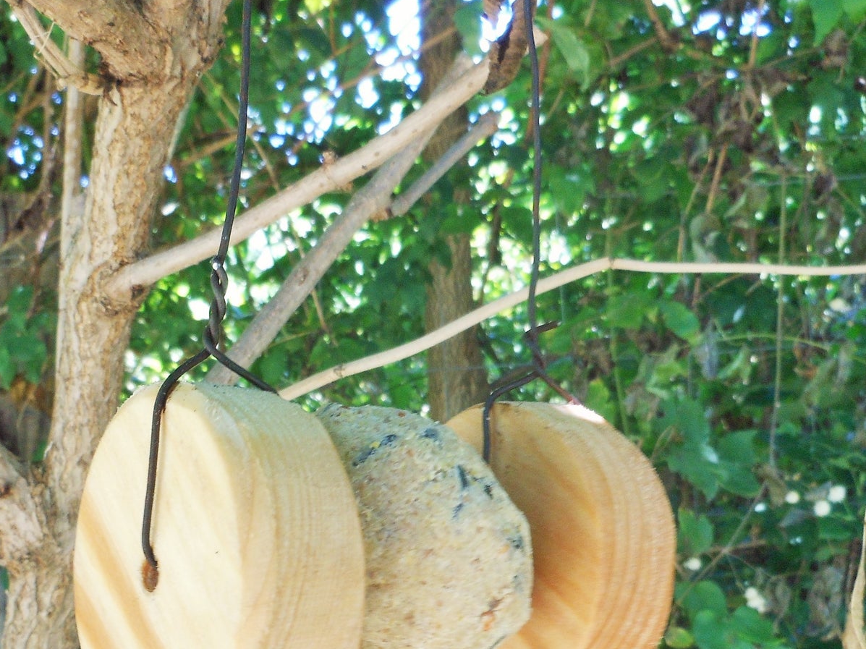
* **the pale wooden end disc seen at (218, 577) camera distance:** 34.3 cm
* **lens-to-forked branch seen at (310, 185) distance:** 48.2 cm
